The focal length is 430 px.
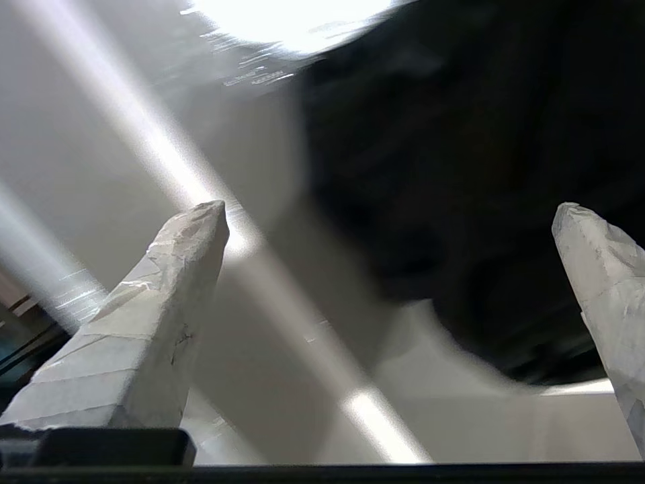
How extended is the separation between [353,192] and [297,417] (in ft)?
0.337

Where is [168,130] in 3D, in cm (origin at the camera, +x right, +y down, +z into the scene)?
(-6.0, -4.3, 17.3)

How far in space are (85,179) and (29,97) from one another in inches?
1.19

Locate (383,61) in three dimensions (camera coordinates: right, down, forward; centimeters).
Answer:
(2.3, -6.6, 15.8)

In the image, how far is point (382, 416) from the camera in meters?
0.218

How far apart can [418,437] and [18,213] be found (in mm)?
207

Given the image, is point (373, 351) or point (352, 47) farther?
point (373, 351)

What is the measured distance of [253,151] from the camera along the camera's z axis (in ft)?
0.623

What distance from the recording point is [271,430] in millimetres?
185

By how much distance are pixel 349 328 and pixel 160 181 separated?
0.106 metres

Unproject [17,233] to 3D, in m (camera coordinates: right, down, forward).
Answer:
(-0.097, -0.003, 0.144)

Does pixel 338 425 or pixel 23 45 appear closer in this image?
pixel 23 45

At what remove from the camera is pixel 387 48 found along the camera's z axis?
0.517ft

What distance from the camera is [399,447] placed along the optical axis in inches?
8.73

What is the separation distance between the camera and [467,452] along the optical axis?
24.8 centimetres

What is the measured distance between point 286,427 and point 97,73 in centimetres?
15.8

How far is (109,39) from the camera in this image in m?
0.164

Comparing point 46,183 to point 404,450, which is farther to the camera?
point 404,450

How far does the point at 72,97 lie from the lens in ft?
0.513

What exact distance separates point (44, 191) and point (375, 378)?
0.160 meters

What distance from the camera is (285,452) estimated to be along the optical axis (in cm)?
18.8
